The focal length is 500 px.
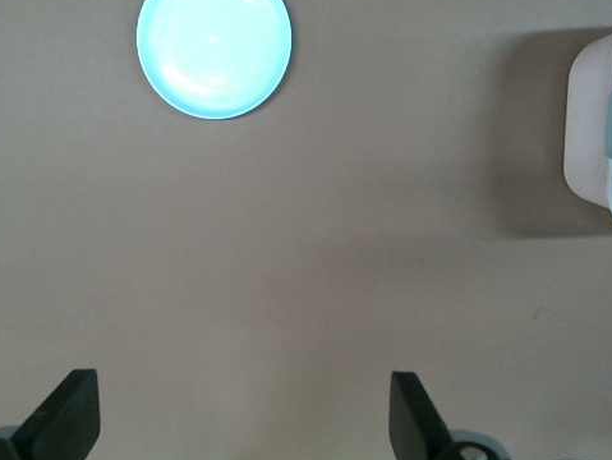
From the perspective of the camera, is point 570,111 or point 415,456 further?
point 570,111

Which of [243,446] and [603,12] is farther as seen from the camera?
[243,446]

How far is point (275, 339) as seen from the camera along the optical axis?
0.678 metres

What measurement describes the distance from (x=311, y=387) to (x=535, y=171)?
412mm

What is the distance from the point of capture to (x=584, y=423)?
72.4 centimetres

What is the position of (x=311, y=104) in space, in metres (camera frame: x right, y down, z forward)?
(0.006, -0.157, 0.613)

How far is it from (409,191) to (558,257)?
0.717 feet

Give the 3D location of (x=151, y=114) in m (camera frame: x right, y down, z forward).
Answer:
(-0.195, -0.146, 0.607)

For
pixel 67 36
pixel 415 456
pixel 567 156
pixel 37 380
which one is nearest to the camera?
pixel 415 456

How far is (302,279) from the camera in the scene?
0.661m

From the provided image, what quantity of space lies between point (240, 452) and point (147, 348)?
20.4cm

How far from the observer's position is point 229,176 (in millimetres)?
629

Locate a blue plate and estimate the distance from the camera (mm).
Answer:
[216,36], 586 mm

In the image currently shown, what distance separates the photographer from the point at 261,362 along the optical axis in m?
0.685

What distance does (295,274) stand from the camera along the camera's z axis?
0.660 metres

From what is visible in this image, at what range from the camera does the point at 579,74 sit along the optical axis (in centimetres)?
58.3

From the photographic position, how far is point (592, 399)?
716 millimetres

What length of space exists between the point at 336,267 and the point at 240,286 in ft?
0.425
